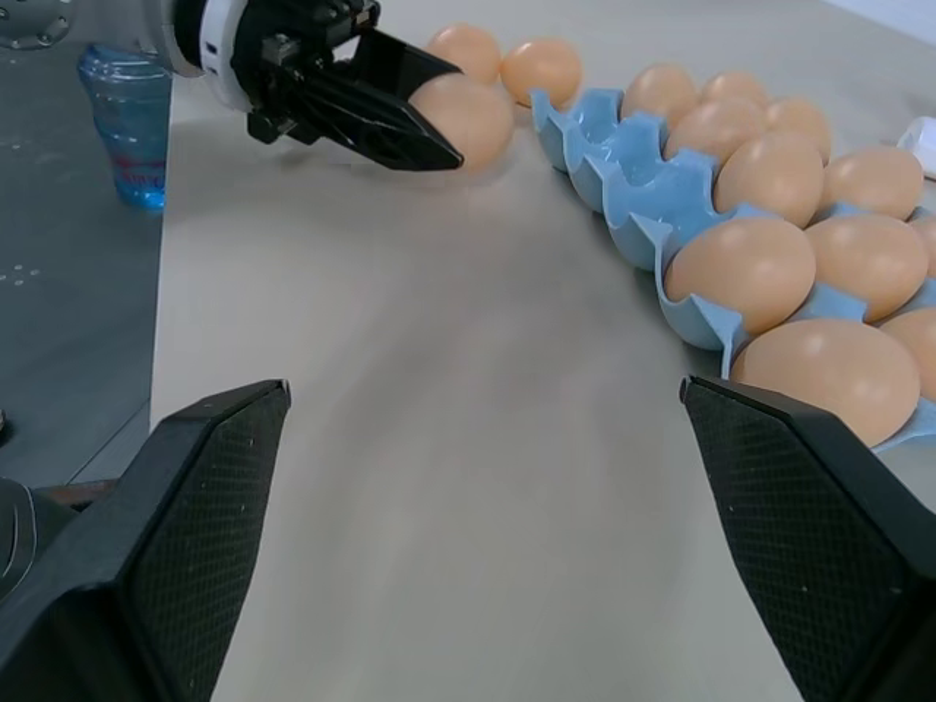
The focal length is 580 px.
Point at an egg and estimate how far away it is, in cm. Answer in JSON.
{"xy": [752, 263], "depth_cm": 19.2}
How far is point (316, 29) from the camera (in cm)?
23.5
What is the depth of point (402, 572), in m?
0.146
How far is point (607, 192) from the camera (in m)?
0.236
